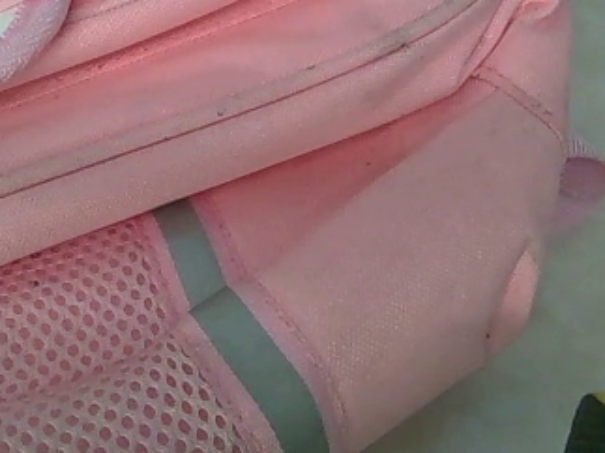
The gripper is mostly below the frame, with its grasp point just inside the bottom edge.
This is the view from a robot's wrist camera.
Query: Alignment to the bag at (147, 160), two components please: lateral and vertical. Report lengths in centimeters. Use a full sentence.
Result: You point straight at the bag after moving 1.3 centimeters left and 0.3 centimeters up.
